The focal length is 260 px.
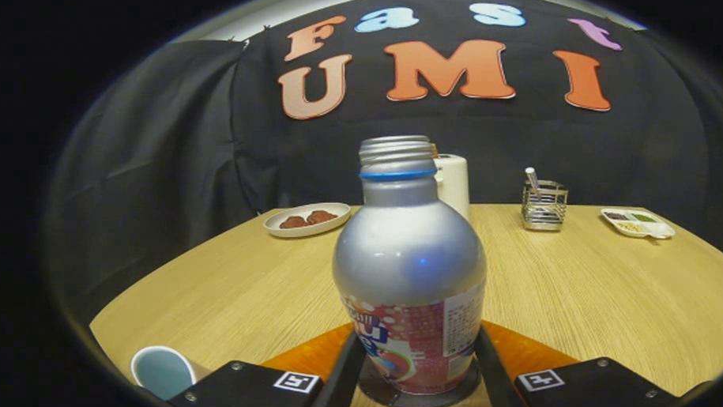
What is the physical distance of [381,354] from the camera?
0.105 meters

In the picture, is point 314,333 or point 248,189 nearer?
point 314,333

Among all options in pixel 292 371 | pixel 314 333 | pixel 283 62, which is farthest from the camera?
pixel 283 62

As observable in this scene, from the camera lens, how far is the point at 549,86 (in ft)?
1.663

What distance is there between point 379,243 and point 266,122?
3.314 ft

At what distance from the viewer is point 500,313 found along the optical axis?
8.59 inches

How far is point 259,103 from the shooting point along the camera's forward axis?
2.968 feet

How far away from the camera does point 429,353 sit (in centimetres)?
9.5

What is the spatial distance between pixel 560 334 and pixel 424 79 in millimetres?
775

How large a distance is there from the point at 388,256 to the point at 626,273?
381 millimetres

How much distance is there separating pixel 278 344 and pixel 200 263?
0.354 metres

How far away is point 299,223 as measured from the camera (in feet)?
2.105

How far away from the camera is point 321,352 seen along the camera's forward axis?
0.337 ft

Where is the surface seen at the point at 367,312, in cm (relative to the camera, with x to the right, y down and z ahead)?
(0.1, 5.1, 9.6)

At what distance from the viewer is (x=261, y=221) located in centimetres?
86.1

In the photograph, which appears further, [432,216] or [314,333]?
[314,333]

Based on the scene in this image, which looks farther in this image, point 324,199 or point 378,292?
point 324,199

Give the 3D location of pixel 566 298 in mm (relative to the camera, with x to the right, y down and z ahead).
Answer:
(237, 124, 205)

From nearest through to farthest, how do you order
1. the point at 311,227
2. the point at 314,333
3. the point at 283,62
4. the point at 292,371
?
the point at 292,371 → the point at 314,333 → the point at 311,227 → the point at 283,62

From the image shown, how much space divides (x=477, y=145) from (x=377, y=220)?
2.205 feet

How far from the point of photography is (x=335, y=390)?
0.236 feet

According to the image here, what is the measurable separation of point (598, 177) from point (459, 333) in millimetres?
787

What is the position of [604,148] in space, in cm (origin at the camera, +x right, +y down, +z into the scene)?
(69.3, -22.7, 47.2)
